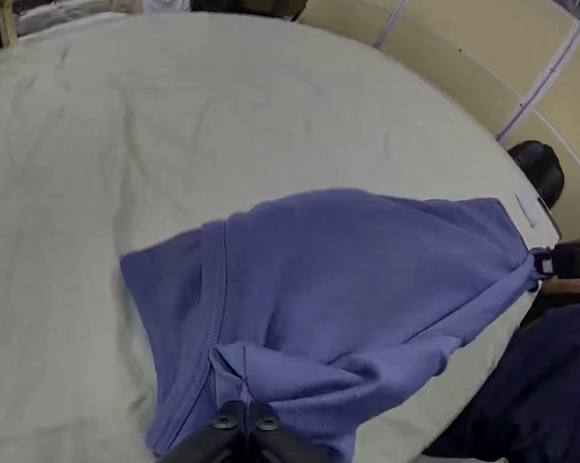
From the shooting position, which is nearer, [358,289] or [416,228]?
[358,289]

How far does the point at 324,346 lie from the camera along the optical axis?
15.0cm

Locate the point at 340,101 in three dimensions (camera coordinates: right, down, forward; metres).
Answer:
(0.086, -0.214, 0.418)

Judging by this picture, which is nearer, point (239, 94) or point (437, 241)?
point (437, 241)

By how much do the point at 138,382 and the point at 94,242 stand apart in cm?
9.9

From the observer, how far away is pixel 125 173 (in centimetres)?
19.5

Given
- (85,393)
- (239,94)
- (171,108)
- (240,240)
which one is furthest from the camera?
(239,94)

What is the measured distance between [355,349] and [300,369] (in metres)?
0.04

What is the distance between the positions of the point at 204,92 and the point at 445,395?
409mm

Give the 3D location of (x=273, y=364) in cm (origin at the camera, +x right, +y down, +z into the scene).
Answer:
(-0.7, 6.7, 12.6)

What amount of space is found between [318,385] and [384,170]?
27.1 centimetres

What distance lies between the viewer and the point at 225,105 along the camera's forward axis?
0.30 meters

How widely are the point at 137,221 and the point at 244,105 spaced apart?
21.0cm

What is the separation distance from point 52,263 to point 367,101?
1.710 ft

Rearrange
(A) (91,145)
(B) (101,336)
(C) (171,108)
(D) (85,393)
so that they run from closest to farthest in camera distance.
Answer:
(D) (85,393) → (B) (101,336) → (A) (91,145) → (C) (171,108)

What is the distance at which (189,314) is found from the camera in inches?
5.51

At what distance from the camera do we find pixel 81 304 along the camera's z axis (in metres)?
0.12

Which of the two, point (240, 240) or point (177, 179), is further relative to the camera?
point (177, 179)

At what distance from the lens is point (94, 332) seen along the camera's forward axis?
0.12 metres

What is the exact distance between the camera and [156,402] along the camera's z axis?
107mm

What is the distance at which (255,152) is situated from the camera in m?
0.26

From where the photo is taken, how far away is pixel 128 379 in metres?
0.11

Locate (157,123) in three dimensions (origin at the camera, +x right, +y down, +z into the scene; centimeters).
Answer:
(-12.9, -11.6, 24.6)
